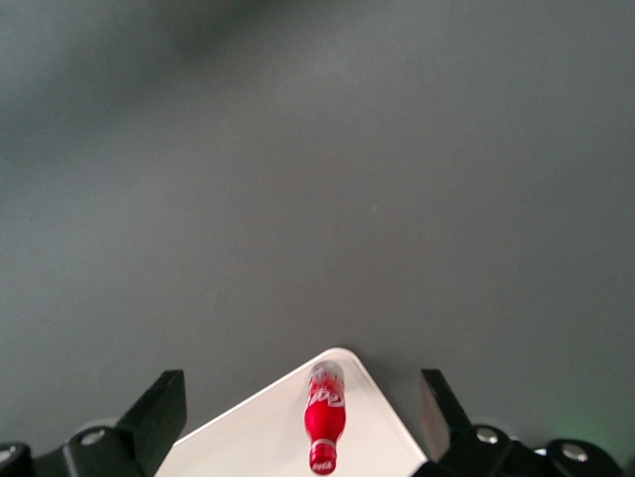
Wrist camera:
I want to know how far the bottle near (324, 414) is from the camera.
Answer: Maybe 17.3 inches.
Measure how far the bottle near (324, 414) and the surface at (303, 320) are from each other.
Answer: Somewhere around 5.7 inches.
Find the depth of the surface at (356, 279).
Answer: About 21.5 inches from the camera.
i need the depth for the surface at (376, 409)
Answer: Looks like 22.4 inches.
